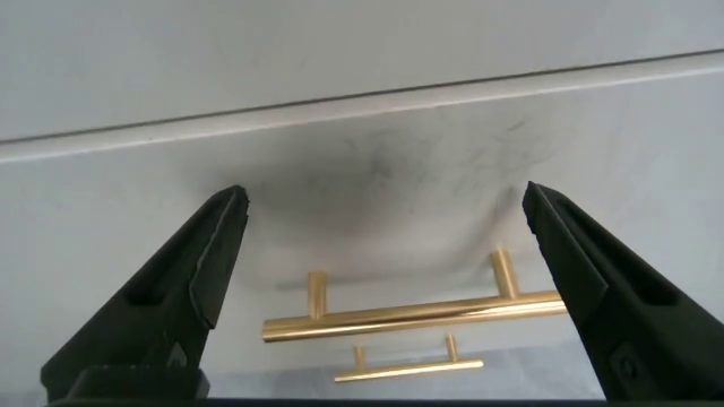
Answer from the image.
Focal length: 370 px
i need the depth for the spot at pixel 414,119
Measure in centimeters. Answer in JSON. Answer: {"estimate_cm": 13.2}
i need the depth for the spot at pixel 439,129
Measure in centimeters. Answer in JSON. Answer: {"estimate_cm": 13.5}
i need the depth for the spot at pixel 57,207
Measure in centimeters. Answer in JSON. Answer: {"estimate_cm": 16.1}
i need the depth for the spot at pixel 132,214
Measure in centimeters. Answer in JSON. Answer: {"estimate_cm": 16.4}
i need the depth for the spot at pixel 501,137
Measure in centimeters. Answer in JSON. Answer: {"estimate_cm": 13.6}
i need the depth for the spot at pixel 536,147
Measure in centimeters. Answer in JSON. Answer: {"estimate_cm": 14.0}
